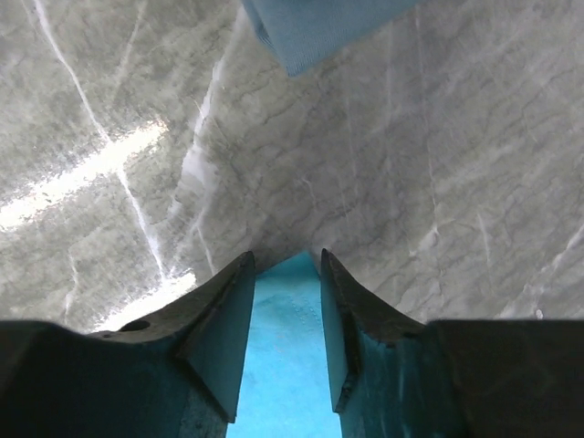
How far is point <338, 291> from me, looking through this camera in inches? Leave out the unit.
=> 3.9
Depth of point <561, 309> from the viewer in inches? Leave out the unit.
=> 7.4
I need to know: is point <566, 189> nearer the camera than point <382, 67> is? (yes/no)
=> No.
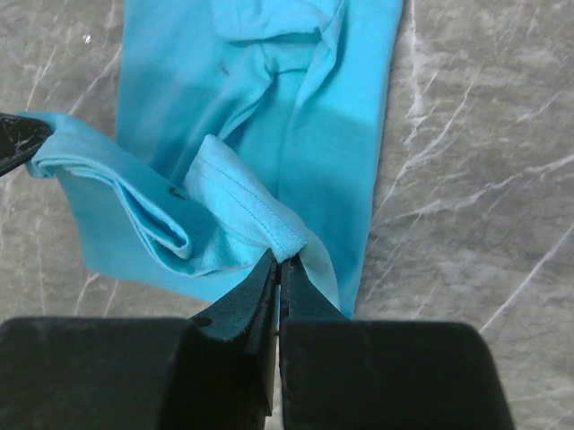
How far is point <155, 191> from me, looking through this camera in inches? Leave out the unit.
=> 6.6
Depth of point <269, 154> from the viewer in inches? Leave out the unit.
=> 10.1
I need to know: is point <13, 193> nearer the camera than point <189, 128> is? (yes/no)
=> No.
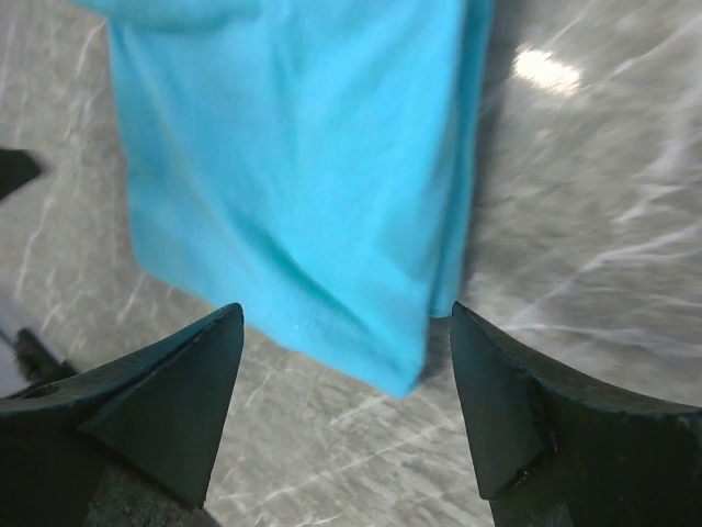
How far is point <310, 90> from me, looking through this camera in inches? Leave out the unit.
=> 7.8
Depth of point <388, 300> from the viewer in inches? Leave out the unit.
=> 8.1
I need to know: is point <487, 265> nearer the camera than point <256, 305> is? (yes/no)
=> Yes.
